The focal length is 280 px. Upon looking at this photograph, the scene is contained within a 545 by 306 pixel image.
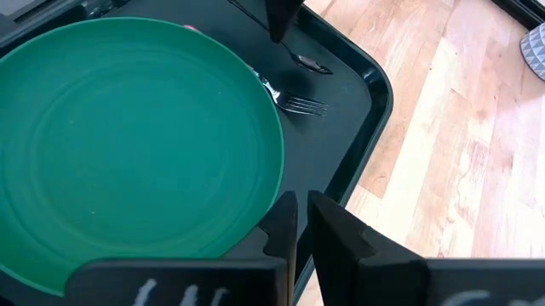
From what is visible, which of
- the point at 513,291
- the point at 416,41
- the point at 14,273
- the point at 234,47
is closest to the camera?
the point at 513,291

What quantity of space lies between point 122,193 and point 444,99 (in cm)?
45.3

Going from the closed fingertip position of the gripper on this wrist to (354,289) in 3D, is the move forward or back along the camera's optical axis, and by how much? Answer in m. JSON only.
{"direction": "back", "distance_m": 0.050}

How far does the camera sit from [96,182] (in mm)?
232

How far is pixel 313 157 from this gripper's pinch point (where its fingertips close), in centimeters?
21.0

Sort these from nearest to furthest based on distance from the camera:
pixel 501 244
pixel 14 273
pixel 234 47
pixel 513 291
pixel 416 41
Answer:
pixel 513 291
pixel 14 273
pixel 234 47
pixel 501 244
pixel 416 41

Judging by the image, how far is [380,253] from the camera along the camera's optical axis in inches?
2.33

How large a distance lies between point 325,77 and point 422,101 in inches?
6.33

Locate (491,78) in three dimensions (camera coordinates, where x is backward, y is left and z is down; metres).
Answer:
(-0.479, -0.383, -0.132)

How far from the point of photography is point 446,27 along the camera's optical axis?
487 millimetres

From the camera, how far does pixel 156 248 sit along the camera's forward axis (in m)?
0.223

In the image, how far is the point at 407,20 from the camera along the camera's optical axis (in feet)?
1.502

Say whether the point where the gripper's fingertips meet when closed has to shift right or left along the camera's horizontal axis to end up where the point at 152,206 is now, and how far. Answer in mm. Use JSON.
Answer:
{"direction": "left", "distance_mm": 117}

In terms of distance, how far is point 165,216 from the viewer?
0.787 feet

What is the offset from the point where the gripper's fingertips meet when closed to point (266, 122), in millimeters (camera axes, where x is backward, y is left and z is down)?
(-170, 17, -50)

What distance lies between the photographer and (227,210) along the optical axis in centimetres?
25.4

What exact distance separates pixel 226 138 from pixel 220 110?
3.1 centimetres

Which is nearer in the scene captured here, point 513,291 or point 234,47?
point 513,291

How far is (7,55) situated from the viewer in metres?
0.220

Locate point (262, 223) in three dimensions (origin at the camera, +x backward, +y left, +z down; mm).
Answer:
(-75, 3, 19)

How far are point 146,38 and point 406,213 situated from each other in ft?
1.147

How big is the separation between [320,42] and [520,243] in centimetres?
38.8

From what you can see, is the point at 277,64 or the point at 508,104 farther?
the point at 508,104

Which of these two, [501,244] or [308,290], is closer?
[308,290]

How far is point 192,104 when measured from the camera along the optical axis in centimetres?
28.3

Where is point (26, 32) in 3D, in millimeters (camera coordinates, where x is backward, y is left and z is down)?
(-254, 229, -112)

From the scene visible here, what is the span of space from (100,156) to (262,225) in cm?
22.4
